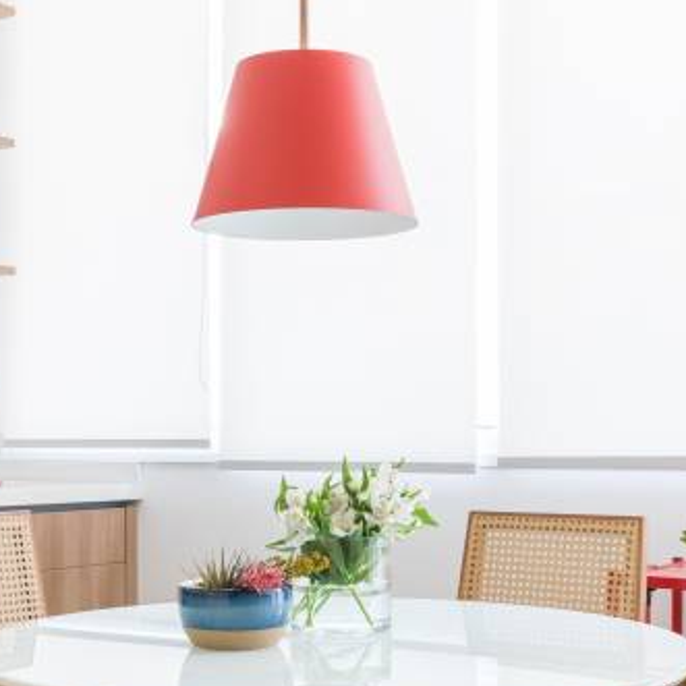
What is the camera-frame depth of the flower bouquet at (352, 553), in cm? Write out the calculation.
Edges: (367, 464), (367, 627)
Real size across the view ≈ 24.4 cm
Apparent size = 627 - 464 = 163 px
Focal length ≈ 1380 px
Depth = focal length · real size / apparent size = 1380 · 24.4 / 163 = 206.6 cm
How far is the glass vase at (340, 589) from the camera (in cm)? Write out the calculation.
Edges: (292, 583), (389, 583)
Real size across the view ≈ 14.8 cm
Apparent size = 389 - 292 = 97 px
Depth = focal length · real size / apparent size = 1380 · 14.8 / 97 = 210.6 cm
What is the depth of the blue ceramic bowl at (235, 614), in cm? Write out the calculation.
Edges: (178, 613), (289, 614)
Real size across the view ≈ 16.1 cm
Apparent size = √((289 - 178)² + (614 - 613)²) = 111 px
Depth = focal length · real size / apparent size = 1380 · 16.1 / 111 = 200.2 cm
